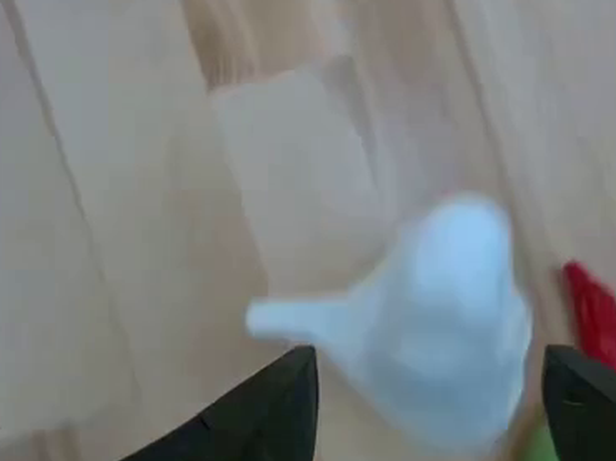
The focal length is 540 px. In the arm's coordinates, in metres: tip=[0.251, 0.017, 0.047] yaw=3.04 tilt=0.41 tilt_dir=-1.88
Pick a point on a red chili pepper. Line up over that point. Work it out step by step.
Red chili pepper: pixel (605, 343)
Going straight down, the gripper lands at: (415, 358)
Error right in the picture ≈ 0.061 m
Error up in the picture ≈ 0.002 m
Picture right, in the arm's axes = (cos(yaw), sin(yaw)) = (cos(3.04), sin(3.04)) = (-0.995, 0.101)
Picture up, in the arm's axes = (-sin(yaw), cos(yaw)) = (-0.101, -0.995)
Move = error right × picture right + error up × picture up = 0.061 × (-0.995, 0.101) + 0.002 × (-0.101, -0.995) = (-0.061, 0.004) m
Goal = tip + move = (0.251, 0.017) + (-0.061, 0.004) = (0.190, 0.021) m
Distance to move = √((-0.061)² + 0.004²) = 0.061 m
Already lined up (within 0.02 m)? 0.061 ≥ 0.02, so no
